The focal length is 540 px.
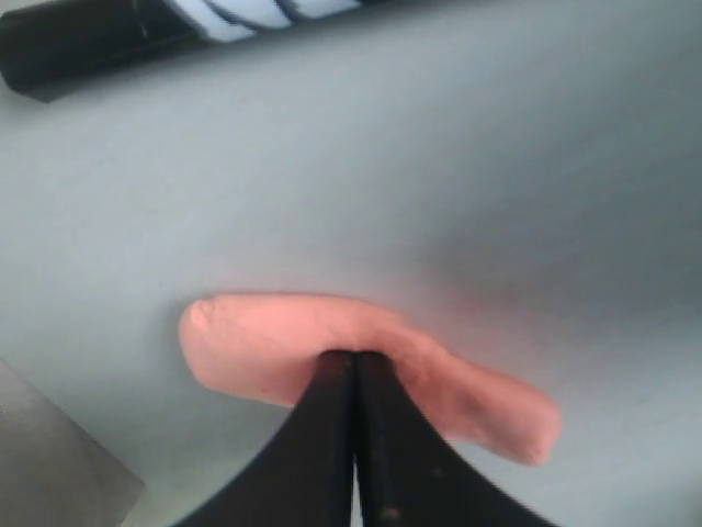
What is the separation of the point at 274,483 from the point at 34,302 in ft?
0.244

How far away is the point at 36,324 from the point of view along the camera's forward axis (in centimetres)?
11.7

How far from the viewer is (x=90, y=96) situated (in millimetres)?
89

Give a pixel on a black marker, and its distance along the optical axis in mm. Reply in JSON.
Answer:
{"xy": [110, 40], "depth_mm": 80}

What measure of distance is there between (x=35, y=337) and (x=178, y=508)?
0.192 ft

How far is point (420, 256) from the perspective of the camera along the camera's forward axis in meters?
0.092

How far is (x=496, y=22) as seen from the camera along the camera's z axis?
0.073m

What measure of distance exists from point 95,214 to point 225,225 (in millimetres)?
25

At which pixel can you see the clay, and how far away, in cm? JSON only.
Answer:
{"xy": [264, 346], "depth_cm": 10.3}

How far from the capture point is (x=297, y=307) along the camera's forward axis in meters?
0.101

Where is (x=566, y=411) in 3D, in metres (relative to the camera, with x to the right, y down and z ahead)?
(0.041, 0.032, 0.103)

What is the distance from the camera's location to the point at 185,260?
102mm

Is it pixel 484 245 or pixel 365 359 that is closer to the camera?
pixel 484 245

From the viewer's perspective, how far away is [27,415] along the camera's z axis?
133mm

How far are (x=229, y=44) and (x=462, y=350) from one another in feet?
0.216

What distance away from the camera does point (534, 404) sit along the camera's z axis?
0.101 m

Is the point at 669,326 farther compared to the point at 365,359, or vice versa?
the point at 365,359

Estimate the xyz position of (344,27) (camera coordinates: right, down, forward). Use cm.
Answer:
(-0.1, -3.0, 7.7)
